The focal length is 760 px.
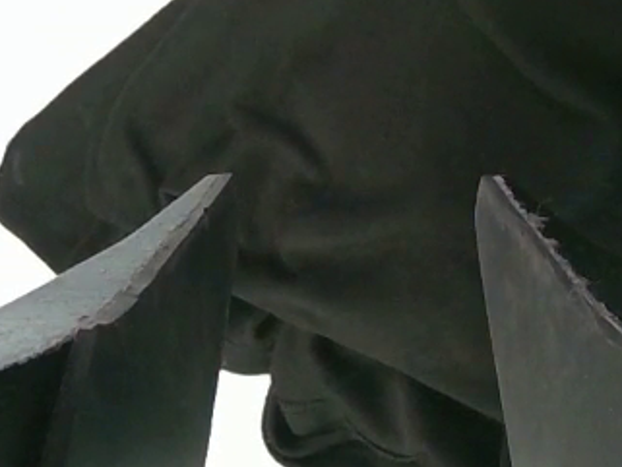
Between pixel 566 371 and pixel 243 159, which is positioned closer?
pixel 566 371

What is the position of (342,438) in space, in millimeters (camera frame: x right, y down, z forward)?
(11, 70, 266)

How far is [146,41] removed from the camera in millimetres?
270

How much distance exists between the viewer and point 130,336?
0.292 ft

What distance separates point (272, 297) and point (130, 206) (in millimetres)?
71

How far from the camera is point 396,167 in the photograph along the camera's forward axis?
0.205 m

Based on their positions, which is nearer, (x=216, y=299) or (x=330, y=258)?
(x=216, y=299)

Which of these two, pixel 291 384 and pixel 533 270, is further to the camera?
pixel 291 384

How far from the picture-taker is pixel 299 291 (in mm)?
230

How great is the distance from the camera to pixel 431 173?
19.9 cm

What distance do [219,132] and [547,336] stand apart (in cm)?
16.0

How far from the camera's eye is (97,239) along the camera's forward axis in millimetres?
309

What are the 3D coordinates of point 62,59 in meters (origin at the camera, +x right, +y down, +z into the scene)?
(-0.111, -0.078, 0.339)

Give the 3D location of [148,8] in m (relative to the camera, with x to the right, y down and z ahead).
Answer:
(-0.067, -0.093, 0.309)

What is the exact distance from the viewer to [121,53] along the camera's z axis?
282 mm

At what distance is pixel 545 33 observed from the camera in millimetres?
164

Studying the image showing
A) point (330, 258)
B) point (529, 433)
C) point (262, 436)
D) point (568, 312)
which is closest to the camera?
point (568, 312)

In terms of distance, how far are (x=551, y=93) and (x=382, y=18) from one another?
5.3cm

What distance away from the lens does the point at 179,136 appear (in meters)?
0.253

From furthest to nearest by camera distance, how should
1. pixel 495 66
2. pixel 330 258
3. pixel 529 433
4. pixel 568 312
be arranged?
pixel 330 258
pixel 495 66
pixel 529 433
pixel 568 312

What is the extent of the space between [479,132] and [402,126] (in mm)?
23

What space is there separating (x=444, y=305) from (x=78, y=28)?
0.714 ft
